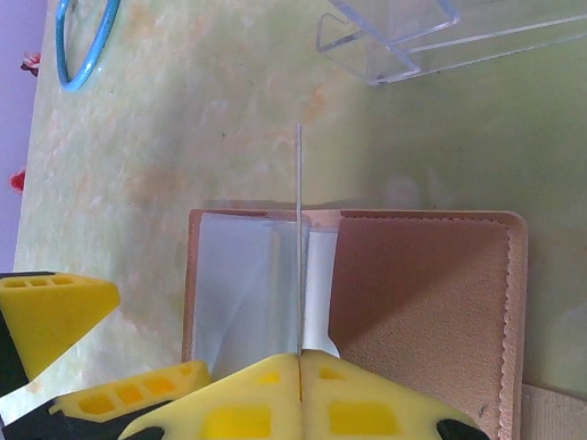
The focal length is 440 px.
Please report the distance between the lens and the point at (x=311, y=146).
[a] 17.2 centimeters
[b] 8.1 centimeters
a

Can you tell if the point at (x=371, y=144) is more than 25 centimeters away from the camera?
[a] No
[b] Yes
a

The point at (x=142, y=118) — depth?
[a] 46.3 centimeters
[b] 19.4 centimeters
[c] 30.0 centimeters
c

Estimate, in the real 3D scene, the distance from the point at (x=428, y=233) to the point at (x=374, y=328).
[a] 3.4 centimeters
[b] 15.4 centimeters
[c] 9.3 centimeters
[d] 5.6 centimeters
a

